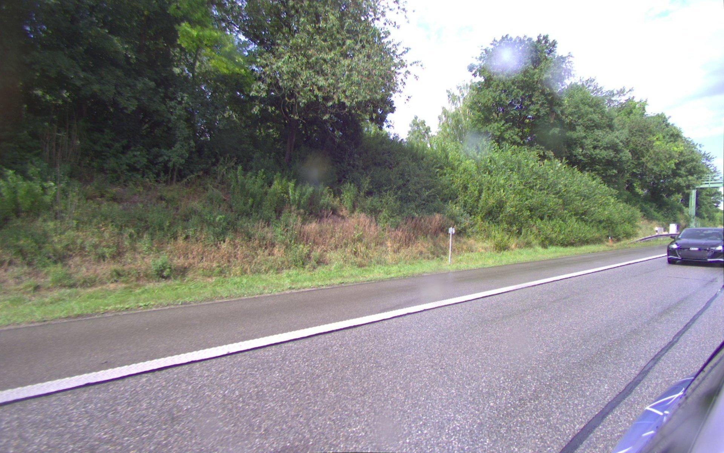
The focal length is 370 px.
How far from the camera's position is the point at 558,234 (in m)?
24.6

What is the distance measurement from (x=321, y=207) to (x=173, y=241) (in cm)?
612

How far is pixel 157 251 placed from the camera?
33.0 feet

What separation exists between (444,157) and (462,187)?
3514 millimetres

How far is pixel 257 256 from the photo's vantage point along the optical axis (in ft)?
38.0

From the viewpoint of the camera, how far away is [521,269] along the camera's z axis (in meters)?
12.3

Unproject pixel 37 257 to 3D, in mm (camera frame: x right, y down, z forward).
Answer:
(-7125, 753, 8346)

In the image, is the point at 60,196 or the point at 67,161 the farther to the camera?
the point at 67,161

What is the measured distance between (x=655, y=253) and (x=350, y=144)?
54.3ft

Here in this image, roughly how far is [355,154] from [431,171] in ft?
14.0

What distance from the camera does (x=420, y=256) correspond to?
1567 cm

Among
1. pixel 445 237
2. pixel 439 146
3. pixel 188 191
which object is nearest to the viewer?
pixel 188 191

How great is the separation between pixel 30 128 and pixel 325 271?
953 centimetres

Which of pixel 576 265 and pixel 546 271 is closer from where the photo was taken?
pixel 546 271

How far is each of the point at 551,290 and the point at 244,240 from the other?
338 inches

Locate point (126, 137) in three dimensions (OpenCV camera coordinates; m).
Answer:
(-7.72, -2.73, 12.53)

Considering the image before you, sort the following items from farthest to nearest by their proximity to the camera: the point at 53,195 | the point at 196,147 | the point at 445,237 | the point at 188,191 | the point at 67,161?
the point at 445,237
the point at 196,147
the point at 188,191
the point at 67,161
the point at 53,195

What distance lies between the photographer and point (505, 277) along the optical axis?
409 inches

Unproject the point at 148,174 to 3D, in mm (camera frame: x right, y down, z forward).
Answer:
(-6942, -1511, 12462)

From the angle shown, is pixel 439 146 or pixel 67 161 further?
pixel 439 146

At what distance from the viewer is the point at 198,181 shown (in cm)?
1368

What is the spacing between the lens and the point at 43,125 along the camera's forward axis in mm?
10906

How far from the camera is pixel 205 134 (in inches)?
617
